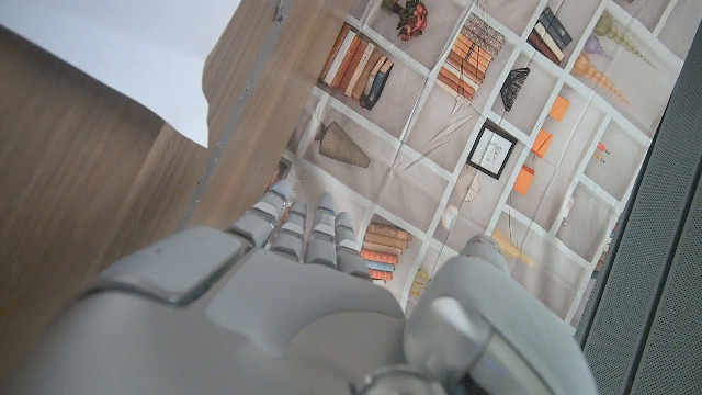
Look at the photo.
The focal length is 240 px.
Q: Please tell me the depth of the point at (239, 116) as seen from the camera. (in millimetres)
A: 275 millimetres.
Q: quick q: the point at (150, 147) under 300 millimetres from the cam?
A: Yes.
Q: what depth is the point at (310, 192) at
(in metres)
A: 0.551 metres.
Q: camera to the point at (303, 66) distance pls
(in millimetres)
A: 407 millimetres.
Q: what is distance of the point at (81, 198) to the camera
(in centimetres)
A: 13.9 centimetres.
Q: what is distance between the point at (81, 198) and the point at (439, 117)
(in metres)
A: 0.604 metres.
